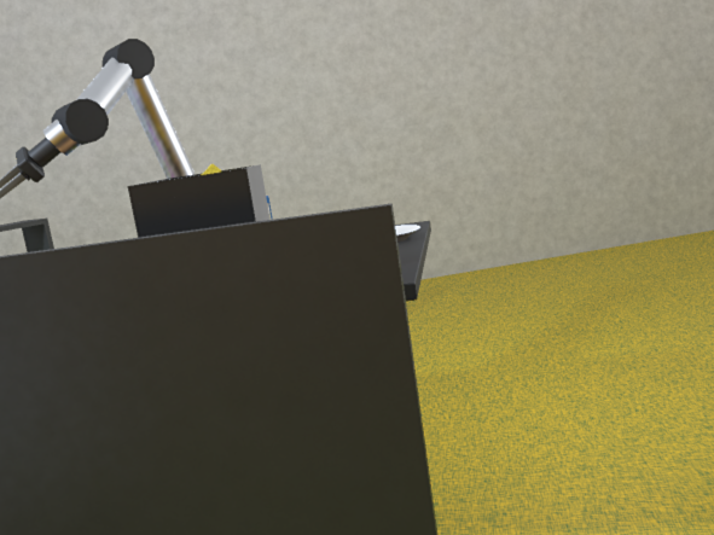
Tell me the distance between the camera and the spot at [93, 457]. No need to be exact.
Maybe 0.9 m.

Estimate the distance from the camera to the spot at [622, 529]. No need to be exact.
Close to 1.7 m.

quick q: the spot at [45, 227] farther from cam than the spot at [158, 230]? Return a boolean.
True

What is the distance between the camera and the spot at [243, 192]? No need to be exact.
It's roughly 1.2 m from the lens.

